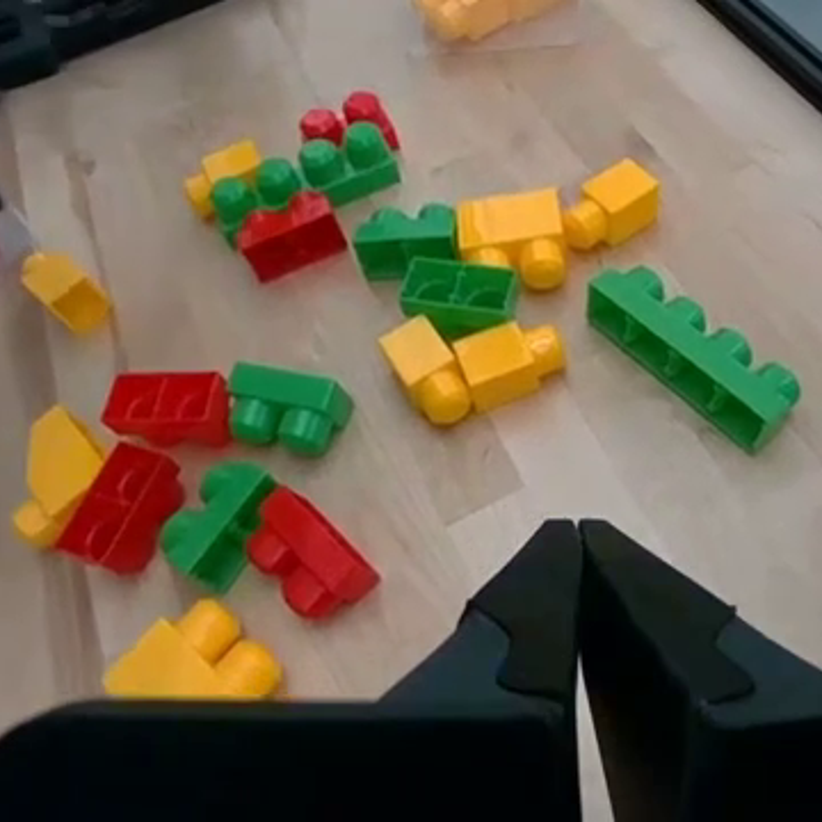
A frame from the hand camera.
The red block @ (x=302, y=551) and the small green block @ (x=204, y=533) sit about 53 millimetres from each other.
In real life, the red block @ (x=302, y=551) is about 64 millimetres long.
